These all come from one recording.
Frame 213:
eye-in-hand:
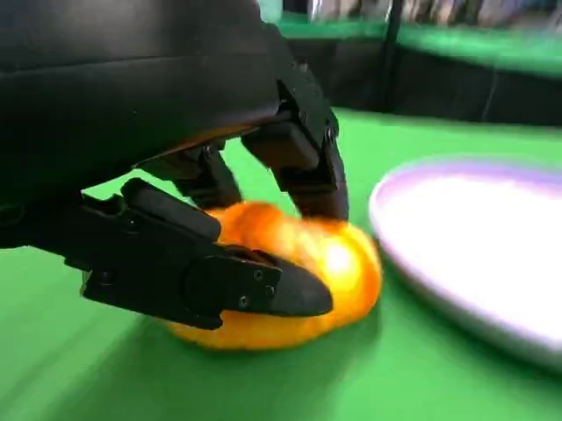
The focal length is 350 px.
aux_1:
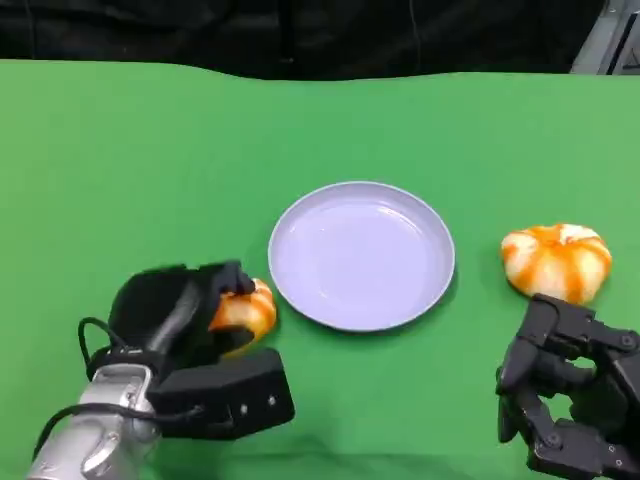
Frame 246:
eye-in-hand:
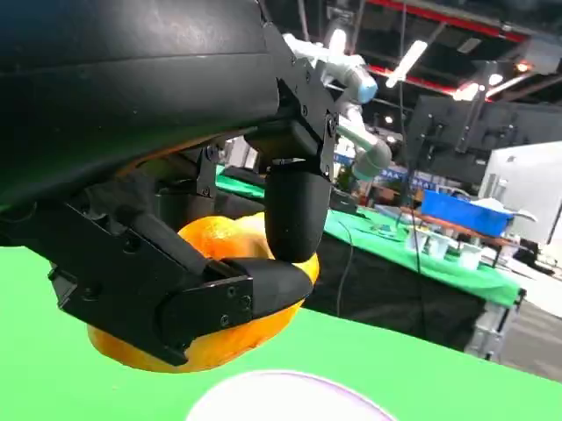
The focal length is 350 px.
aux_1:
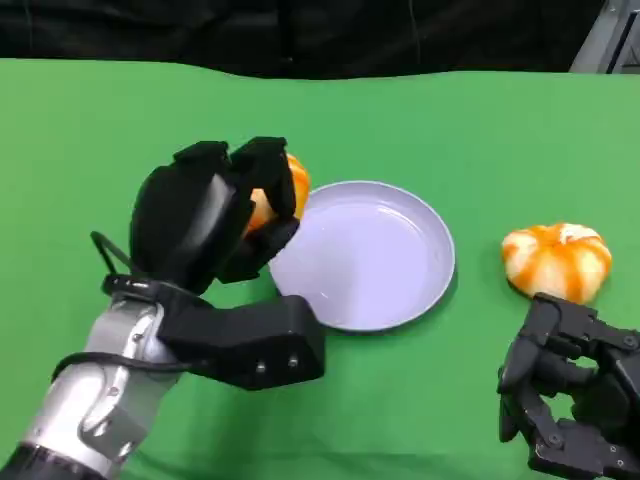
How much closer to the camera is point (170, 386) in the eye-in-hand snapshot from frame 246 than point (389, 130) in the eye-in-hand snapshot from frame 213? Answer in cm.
17.0 cm
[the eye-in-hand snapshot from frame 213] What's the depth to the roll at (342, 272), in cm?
14.0 cm
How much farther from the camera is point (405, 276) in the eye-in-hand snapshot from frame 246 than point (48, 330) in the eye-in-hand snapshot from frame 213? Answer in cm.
73.6 cm
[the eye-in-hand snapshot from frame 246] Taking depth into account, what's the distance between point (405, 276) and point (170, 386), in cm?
71.5 cm
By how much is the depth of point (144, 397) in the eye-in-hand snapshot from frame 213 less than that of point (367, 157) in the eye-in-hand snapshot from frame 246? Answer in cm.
145.5 cm
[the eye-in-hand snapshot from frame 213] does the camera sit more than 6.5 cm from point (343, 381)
Yes
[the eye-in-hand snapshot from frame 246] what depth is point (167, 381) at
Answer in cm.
30.3 cm
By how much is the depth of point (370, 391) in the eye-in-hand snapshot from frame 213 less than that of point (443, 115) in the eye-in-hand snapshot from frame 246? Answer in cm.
210.0 cm
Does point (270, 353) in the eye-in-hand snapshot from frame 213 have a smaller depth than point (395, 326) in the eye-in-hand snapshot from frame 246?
Yes
